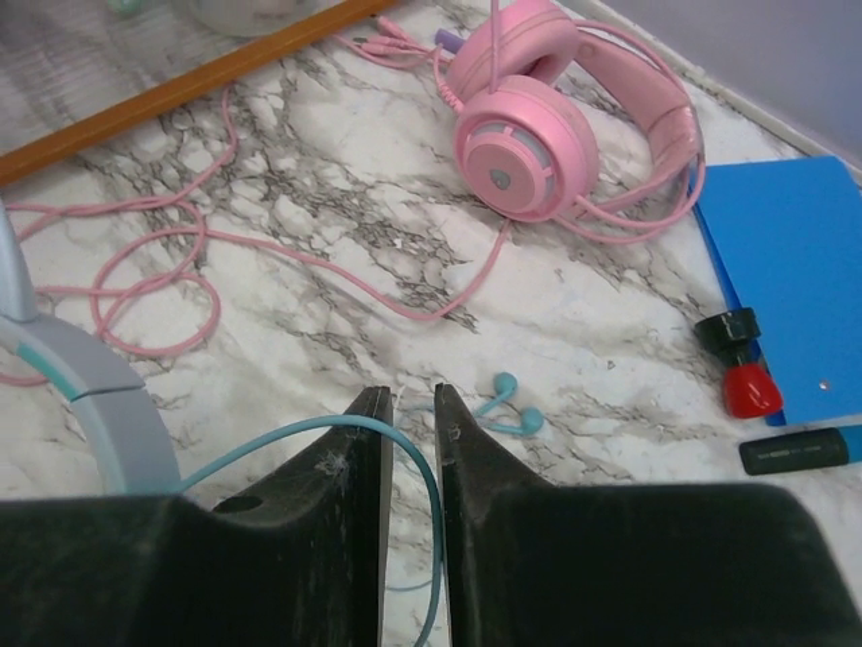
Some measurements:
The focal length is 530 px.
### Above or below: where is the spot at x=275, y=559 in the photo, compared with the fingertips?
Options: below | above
below

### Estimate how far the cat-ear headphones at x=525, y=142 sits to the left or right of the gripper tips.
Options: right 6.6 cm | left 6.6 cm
right 6.6 cm

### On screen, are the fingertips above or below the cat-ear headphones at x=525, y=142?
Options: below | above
below

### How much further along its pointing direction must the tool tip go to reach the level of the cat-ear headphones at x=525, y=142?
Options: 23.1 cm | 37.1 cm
23.1 cm

